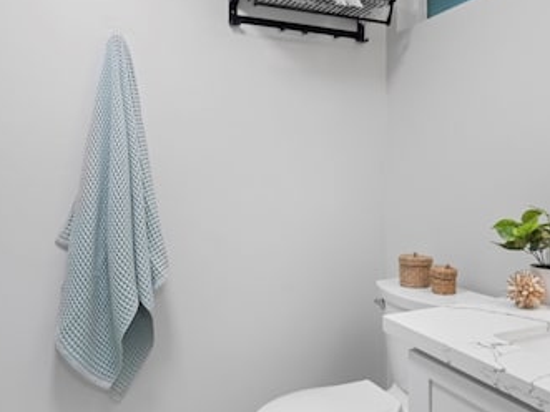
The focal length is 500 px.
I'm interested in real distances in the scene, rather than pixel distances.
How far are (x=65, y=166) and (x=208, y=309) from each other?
71cm

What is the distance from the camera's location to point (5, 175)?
5.44ft

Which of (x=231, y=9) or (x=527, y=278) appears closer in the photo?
(x=527, y=278)

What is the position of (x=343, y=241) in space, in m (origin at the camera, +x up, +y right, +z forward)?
(-0.15, 0.30, 2.15)

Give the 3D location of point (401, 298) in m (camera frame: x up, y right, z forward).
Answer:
(-0.31, 0.44, 1.68)

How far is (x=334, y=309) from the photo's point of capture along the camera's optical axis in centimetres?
214

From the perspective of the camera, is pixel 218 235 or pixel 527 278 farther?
pixel 218 235

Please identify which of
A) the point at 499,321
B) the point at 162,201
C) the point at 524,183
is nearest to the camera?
the point at 499,321

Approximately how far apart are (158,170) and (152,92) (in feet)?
0.92

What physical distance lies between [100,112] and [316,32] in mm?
915

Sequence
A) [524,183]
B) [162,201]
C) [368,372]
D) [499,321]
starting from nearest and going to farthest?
1. [499,321]
2. [524,183]
3. [162,201]
4. [368,372]

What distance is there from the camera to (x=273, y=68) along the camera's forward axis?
198cm

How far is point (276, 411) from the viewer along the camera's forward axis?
160 cm

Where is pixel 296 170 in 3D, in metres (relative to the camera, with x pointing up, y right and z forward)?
(0.15, 0.09, 2.04)

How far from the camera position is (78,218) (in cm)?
164

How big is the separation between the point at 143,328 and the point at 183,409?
1.21ft

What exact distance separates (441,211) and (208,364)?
1.06 meters

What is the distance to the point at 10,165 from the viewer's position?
5.45ft

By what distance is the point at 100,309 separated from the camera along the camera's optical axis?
1.67 meters

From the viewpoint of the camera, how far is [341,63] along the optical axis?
82.7 inches

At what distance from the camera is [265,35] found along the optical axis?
196 centimetres

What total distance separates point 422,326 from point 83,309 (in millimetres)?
1072

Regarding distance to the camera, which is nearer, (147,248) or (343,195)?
(147,248)
